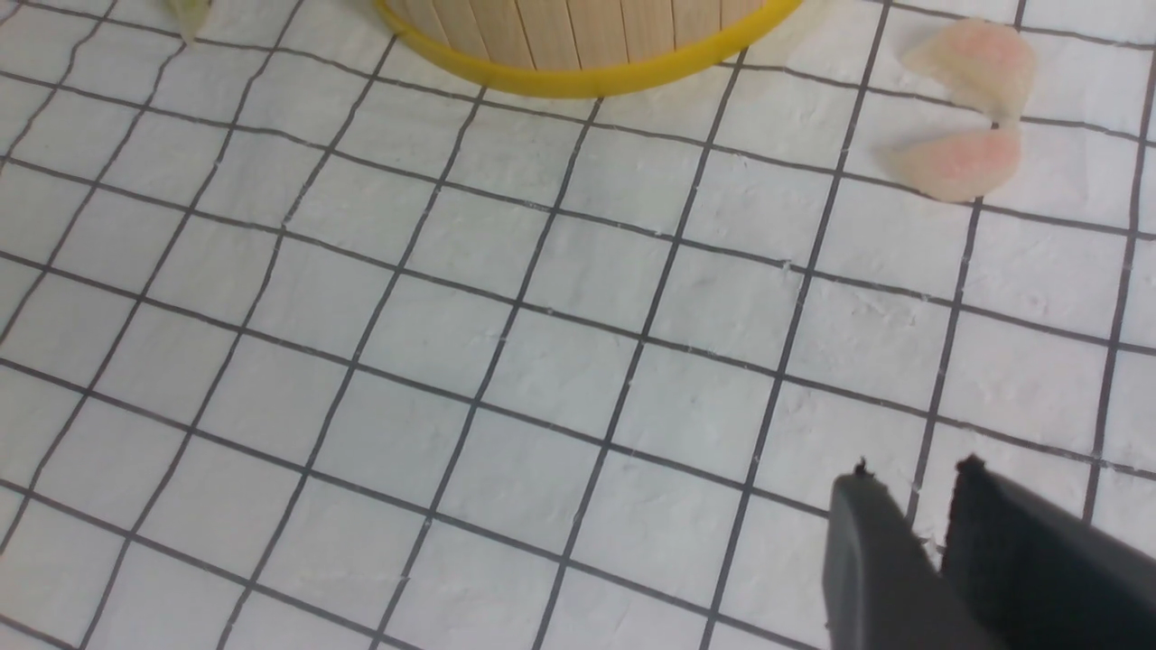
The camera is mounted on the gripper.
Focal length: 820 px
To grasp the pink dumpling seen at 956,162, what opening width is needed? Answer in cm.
My estimate is 2.6 centimetres.
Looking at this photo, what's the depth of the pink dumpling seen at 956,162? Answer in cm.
That's 29.2 centimetres.
